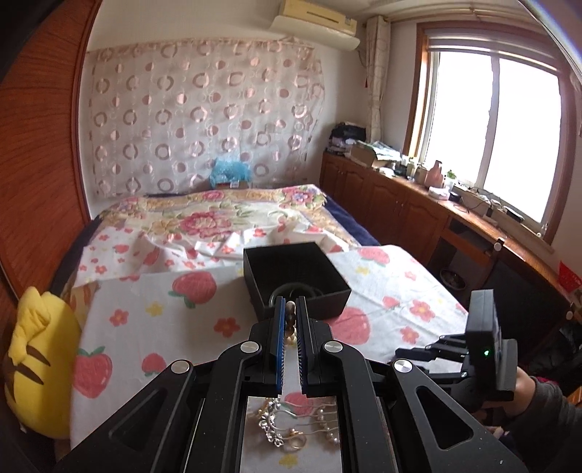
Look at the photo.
<question>Quick one: depth of the spot at pixel 286,165 in centimetres? Leave out the unit.</question>
<answer>214.3</answer>
<question>Quick one: depth of the spot at pixel 200,113 in centimetres? Leave out the unit.</question>
<answer>158.2</answer>
<question>Quick one: depth of the spot at pixel 240,359 in centimetres? Leave out the unit.</question>
<answer>6.8</answer>
<question>Quick one: depth of the spot at pixel 148,294 in centimetres? Leave out the unit.</question>
<answer>30.9</answer>
<question>Quick one: depth of the spot at pixel 383,259 in centimetres? Leave out the unit.</question>
<answer>47.7</answer>
<question>Quick one: depth of the spot at pixel 132,268 in centimetres? Leave out the unit.</question>
<answer>65.5</answer>
<question>Not the pixel distance, the real one: how far is the spot at pixel 240,359 from the spot at pixel 286,165 in centimetres? Leave out the unit.</question>
<answer>224.6</answer>
